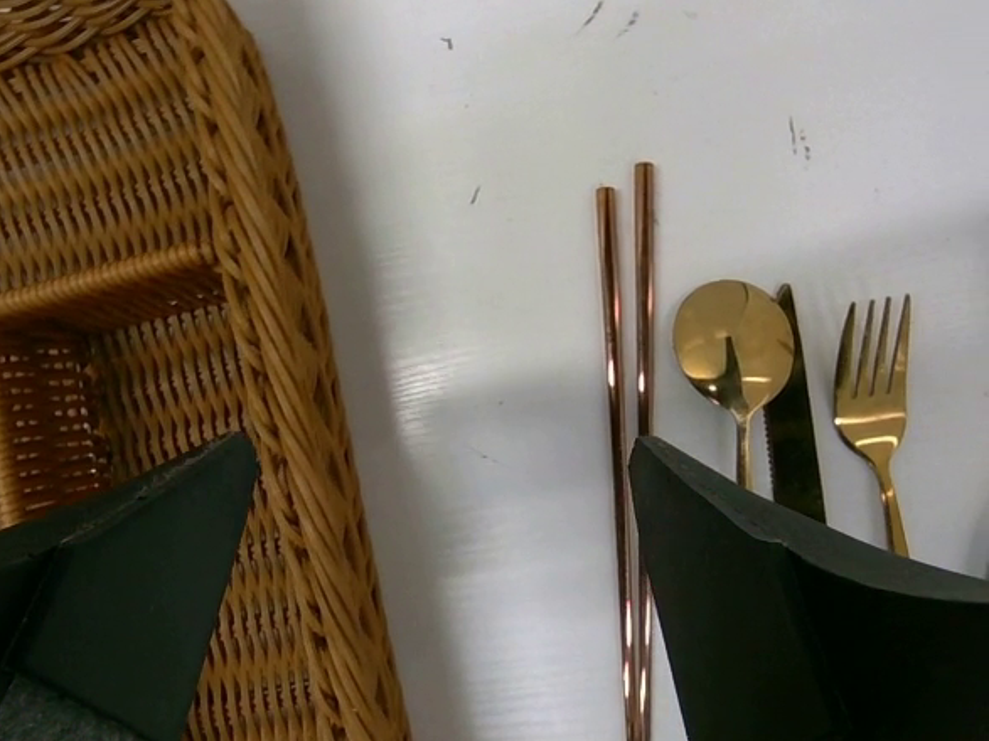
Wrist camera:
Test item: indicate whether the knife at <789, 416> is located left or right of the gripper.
right
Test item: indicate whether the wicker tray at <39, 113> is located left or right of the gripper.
left
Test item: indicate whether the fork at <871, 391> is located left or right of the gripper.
right
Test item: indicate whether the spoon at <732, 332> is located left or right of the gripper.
right
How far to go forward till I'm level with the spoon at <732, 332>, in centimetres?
roughly 7.7 centimetres
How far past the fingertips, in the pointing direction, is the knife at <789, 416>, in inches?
roughly 2.2 inches
